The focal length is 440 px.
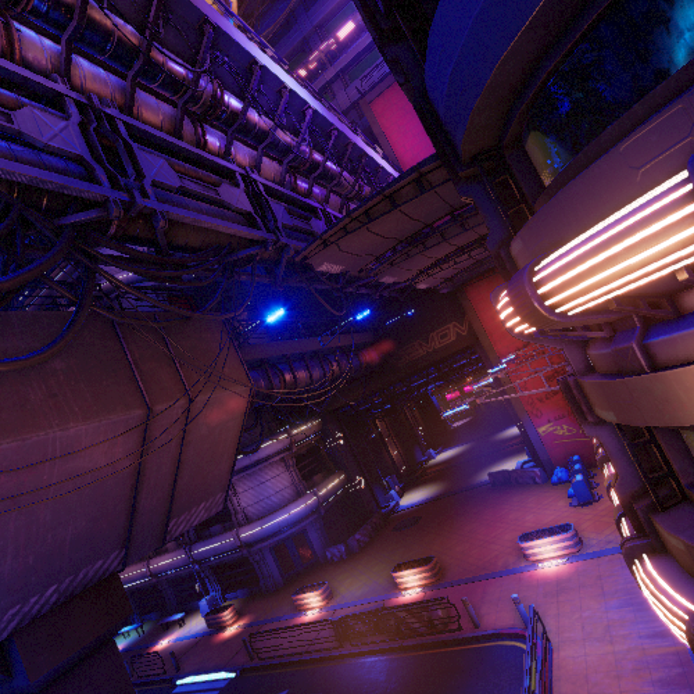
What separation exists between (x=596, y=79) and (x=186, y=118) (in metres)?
10.2

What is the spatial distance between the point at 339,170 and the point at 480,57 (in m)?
13.9

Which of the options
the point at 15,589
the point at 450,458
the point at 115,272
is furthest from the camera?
the point at 450,458

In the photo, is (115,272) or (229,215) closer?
(229,215)

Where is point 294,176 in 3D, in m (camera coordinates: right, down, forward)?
(-2.03, -6.30, 17.04)

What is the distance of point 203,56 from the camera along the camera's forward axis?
10963 millimetres

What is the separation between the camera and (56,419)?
8.51 meters

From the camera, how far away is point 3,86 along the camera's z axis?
800 centimetres

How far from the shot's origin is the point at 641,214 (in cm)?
423

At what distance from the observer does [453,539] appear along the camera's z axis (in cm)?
2401

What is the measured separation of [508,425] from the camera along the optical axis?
4851 centimetres

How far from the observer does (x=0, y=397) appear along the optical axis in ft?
25.7

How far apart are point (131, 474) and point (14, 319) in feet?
14.7

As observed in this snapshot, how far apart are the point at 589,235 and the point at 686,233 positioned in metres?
0.87

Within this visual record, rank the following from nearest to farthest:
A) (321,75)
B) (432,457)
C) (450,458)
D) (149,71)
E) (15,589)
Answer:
(15,589) < (149,71) < (321,75) < (450,458) < (432,457)

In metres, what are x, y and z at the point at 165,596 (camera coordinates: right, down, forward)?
(-14.08, 19.38, 32.12)

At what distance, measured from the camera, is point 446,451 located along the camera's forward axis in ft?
161

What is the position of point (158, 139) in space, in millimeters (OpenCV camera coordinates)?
(-4348, -4709, 10203)

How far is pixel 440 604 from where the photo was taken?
15.7m

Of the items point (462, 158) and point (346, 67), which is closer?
point (462, 158)

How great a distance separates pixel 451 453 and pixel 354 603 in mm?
28020

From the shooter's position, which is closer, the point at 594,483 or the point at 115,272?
the point at 594,483

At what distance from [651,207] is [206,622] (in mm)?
30596
